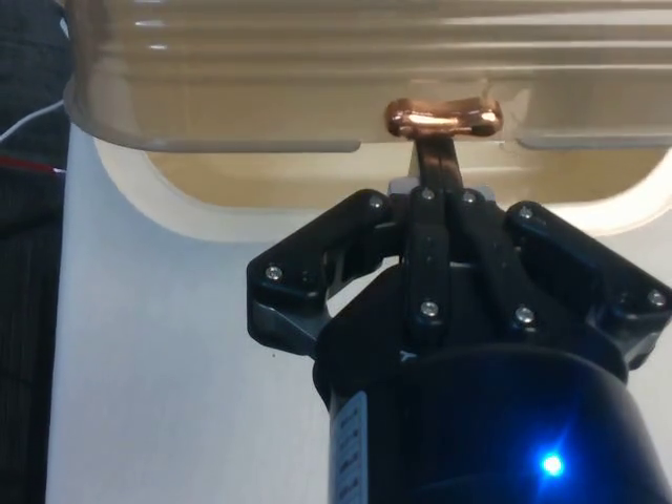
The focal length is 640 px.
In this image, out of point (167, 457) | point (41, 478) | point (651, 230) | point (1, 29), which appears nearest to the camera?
point (651, 230)

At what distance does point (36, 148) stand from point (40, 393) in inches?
19.84

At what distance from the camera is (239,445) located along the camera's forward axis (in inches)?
21.72

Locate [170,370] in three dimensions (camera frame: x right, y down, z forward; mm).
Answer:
(-140, 90, 537)

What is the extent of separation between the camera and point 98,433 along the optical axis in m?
0.55

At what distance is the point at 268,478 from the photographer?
0.56 meters

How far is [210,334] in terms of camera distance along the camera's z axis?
529 mm

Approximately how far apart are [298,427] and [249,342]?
0.283 feet

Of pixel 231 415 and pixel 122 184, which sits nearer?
pixel 122 184

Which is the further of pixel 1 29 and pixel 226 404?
pixel 1 29

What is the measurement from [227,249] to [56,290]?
0.92 meters

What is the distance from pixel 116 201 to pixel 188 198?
0.17 metres

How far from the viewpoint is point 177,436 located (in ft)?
1.81

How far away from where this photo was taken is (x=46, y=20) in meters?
1.24

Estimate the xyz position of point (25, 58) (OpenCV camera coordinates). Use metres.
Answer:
(-0.610, -0.400, 1.257)

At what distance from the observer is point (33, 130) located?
1280 millimetres

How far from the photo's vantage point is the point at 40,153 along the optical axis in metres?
1.29

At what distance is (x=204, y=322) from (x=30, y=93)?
3.192 ft

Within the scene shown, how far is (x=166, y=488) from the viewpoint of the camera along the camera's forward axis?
0.56 metres

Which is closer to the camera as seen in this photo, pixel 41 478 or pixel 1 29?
pixel 1 29

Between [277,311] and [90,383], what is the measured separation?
439 millimetres

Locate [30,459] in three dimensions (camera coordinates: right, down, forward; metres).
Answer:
(-0.657, 0.420, 1.380)

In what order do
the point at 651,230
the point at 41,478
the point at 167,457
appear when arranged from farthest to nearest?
the point at 41,478, the point at 167,457, the point at 651,230
